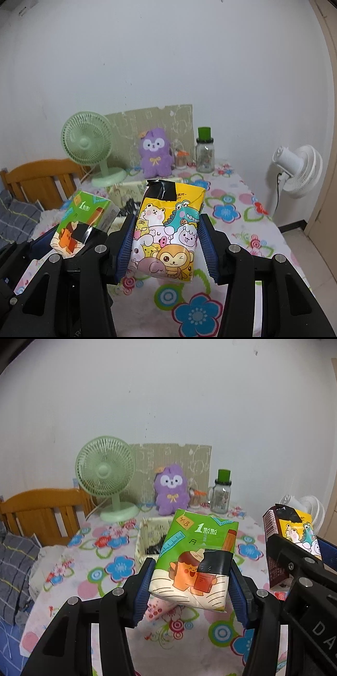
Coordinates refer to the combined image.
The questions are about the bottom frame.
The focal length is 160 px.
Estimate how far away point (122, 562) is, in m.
0.39
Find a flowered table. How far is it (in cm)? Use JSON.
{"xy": [115, 571], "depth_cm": 35.1}
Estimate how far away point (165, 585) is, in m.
0.10
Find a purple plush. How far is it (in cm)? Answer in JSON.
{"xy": [171, 489], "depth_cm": 62.7}
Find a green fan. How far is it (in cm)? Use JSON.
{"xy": [106, 476], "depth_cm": 44.9}
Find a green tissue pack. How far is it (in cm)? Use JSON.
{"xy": [196, 559], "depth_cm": 10.5}
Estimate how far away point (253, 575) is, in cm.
36.4
